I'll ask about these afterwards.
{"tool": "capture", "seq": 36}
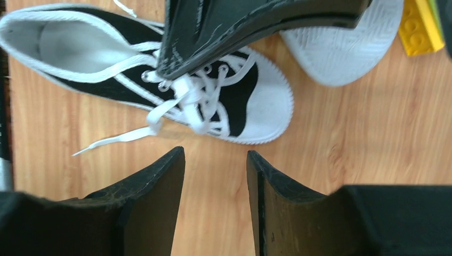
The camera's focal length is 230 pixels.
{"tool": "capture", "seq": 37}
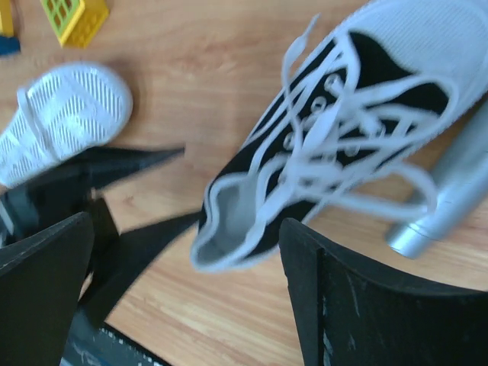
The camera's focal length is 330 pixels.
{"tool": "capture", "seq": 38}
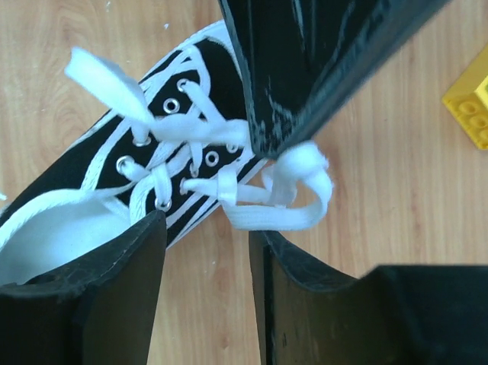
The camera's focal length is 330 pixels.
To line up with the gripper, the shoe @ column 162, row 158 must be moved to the right in this image.
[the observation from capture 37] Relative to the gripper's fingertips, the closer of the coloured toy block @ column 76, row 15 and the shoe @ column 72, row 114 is the shoe.
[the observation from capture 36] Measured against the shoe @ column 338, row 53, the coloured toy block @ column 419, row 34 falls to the right in the image.
